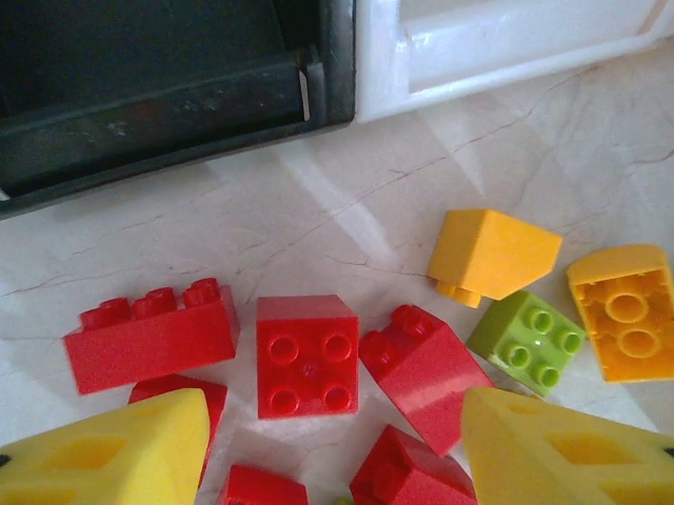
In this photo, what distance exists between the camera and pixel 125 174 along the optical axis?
0.392 ft

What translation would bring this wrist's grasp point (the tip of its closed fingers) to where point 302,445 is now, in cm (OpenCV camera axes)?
(-1.2, 4.4, 7.6)

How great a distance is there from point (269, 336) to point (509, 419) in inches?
2.84

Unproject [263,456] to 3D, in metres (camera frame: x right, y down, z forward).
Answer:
(-0.027, 0.082, 0.167)

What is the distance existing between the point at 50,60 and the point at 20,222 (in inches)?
2.25

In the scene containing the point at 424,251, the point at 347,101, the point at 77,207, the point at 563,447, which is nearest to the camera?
the point at 563,447

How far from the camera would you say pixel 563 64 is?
13.9cm

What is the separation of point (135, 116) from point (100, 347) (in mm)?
69

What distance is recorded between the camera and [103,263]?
0.15m

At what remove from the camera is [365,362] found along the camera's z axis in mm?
154

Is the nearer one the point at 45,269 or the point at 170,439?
the point at 170,439

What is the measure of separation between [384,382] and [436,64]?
0.334 ft

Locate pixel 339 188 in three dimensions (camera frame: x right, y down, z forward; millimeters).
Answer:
(3, -25, 162)

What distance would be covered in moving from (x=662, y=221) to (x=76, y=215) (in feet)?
0.81

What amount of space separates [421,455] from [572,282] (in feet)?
0.30

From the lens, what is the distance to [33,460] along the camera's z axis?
0.203 ft

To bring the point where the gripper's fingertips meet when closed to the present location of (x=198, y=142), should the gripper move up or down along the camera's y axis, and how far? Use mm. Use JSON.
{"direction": "up", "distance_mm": 68}

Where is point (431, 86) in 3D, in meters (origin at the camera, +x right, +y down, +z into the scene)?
(0.031, -0.051, 0.126)

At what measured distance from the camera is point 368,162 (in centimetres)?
16.3

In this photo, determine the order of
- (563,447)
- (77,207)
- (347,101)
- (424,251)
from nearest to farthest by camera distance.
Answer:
(563,447) → (347,101) → (77,207) → (424,251)

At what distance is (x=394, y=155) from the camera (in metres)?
0.17

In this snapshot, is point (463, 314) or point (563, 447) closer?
point (563, 447)

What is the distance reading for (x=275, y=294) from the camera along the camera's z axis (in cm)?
16.2

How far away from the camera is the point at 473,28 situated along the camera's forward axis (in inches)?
4.71

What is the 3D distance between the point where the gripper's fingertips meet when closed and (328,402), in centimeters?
3.6

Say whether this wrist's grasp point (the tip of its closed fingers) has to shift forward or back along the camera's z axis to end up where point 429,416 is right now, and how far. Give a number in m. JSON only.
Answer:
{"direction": "forward", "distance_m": 0.050}

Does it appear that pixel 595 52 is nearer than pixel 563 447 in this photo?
No
